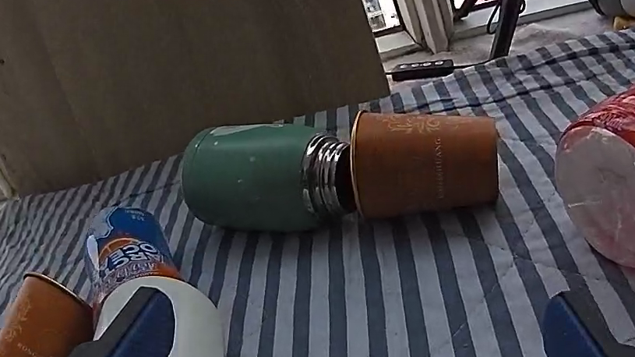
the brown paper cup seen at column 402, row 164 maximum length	0.09 m
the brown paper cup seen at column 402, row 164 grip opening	0.06 m
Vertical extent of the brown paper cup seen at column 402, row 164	0.07 m
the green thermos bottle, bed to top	0.07 m
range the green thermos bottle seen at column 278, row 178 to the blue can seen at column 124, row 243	0.11 m
